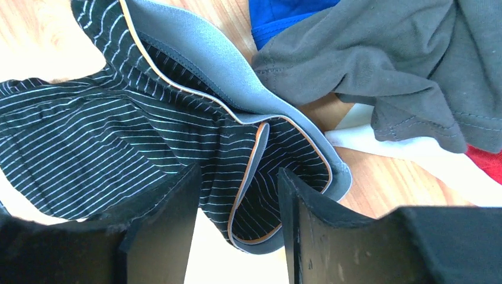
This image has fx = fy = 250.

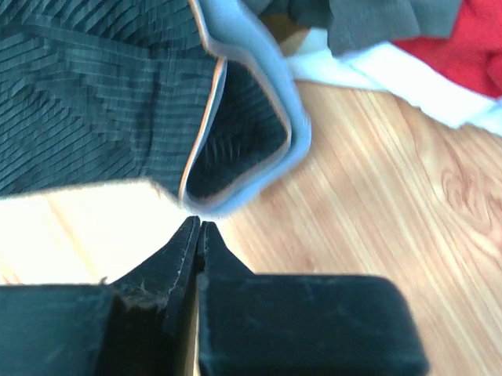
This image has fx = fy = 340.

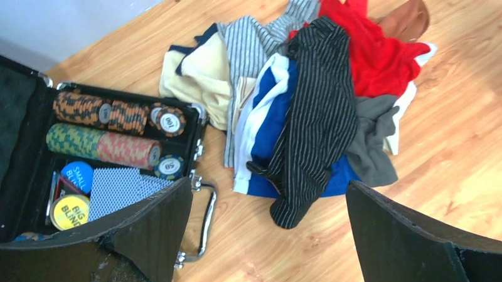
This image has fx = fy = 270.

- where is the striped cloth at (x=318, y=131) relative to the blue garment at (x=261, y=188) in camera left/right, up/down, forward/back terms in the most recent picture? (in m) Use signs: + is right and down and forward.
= +0.068, -0.073, -0.052
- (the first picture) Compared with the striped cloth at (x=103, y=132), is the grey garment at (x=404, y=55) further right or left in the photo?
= right
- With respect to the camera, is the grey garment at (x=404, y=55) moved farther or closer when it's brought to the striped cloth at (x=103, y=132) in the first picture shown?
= farther
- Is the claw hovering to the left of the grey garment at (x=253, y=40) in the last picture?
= Nope
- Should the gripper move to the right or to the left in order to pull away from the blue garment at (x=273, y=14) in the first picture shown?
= left
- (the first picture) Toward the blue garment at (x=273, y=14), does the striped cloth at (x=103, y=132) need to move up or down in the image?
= up
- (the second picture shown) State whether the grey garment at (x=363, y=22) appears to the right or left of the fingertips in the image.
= right
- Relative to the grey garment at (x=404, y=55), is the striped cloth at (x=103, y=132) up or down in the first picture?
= down
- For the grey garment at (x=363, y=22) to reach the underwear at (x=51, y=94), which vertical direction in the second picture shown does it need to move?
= down
